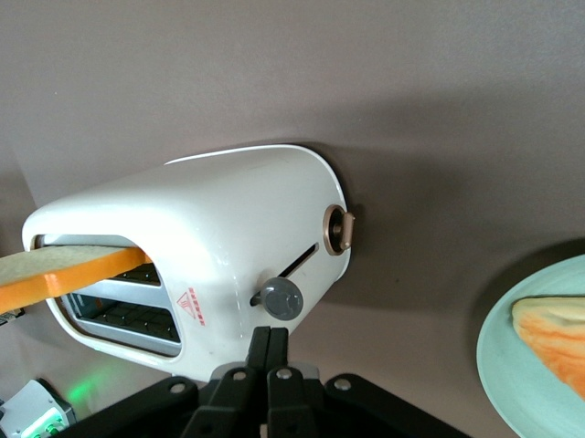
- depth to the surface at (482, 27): 22 cm
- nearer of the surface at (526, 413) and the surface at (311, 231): the surface at (311, 231)
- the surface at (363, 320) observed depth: 35 cm
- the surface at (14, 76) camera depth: 49 cm
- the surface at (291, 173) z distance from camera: 25 cm
